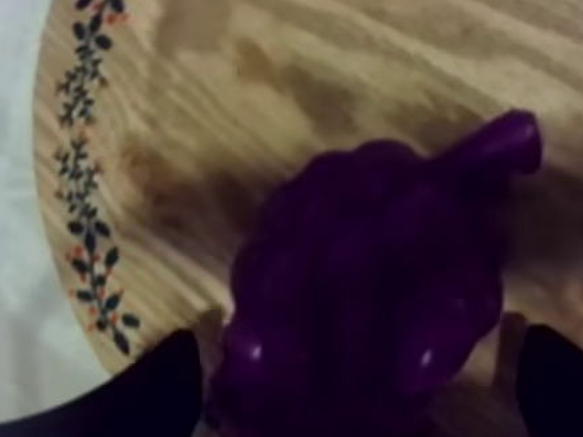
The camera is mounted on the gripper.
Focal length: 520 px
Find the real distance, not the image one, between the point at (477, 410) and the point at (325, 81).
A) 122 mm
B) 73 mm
A
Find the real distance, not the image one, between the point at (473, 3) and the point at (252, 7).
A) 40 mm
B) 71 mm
B
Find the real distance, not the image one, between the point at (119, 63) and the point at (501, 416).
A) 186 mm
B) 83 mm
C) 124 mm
A
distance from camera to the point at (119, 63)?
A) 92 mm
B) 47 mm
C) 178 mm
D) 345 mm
C
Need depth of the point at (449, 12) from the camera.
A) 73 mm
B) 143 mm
B
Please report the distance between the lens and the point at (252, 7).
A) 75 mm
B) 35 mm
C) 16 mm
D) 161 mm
D
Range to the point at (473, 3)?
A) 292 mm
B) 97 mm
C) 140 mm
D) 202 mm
C
